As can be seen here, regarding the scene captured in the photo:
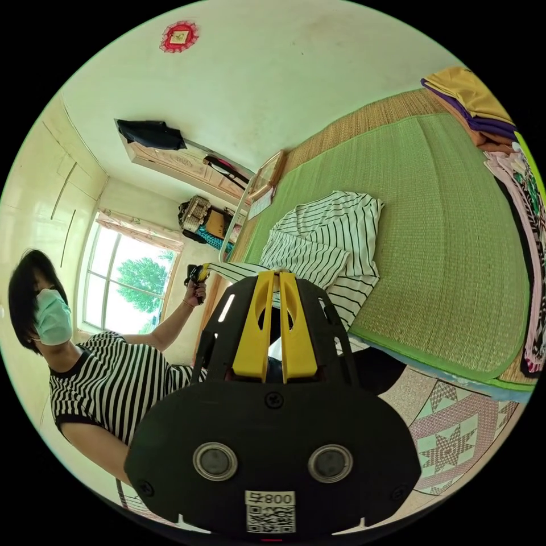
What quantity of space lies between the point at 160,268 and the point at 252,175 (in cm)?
241.1

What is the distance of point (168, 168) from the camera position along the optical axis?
4.996ft

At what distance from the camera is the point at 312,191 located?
600mm

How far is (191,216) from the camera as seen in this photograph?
2.03m

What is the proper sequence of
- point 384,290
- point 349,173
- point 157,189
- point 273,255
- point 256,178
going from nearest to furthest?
point 384,290 < point 349,173 < point 273,255 < point 256,178 < point 157,189

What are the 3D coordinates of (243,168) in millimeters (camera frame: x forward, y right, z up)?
(1240, -297, 986)

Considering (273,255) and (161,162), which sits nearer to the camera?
(273,255)

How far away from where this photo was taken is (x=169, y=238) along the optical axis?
7.925 feet

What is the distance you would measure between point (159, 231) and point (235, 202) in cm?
148.8

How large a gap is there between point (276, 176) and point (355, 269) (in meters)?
0.86

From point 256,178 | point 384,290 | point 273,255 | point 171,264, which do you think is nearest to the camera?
point 384,290

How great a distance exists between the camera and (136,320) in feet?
7.88

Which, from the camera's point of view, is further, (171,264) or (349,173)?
(171,264)

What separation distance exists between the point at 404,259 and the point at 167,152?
2.13 m

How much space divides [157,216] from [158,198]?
13.02 inches

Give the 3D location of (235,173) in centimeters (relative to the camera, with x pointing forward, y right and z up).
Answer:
(125.9, -36.7, 95.3)

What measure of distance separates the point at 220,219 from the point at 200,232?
37.9 cm

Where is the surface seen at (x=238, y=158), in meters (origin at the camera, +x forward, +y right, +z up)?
(1.123, -0.318, 1.014)

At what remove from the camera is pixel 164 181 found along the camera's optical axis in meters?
1.74

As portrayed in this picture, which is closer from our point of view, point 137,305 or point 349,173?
point 349,173

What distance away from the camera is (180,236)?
8.231 ft

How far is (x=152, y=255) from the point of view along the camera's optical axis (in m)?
2.40

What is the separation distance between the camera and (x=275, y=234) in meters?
0.73
